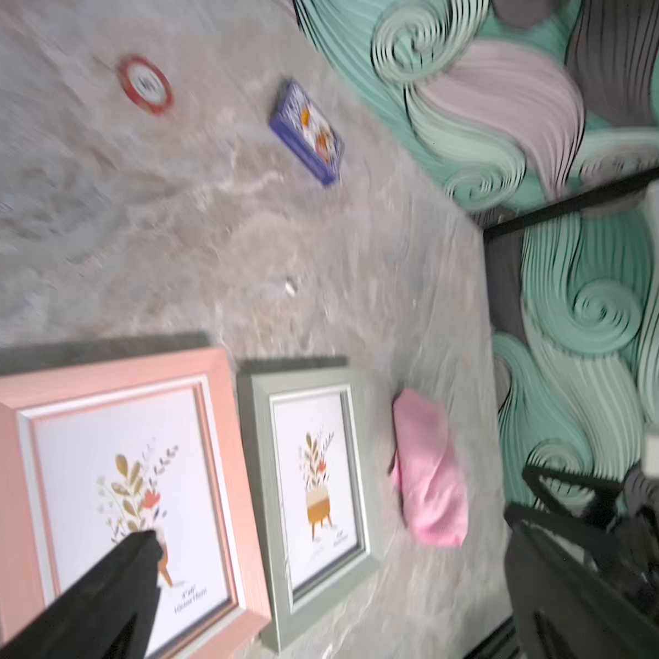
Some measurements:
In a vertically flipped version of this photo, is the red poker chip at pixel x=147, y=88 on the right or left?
Left.
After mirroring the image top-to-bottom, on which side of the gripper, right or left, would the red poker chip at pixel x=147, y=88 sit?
Left.
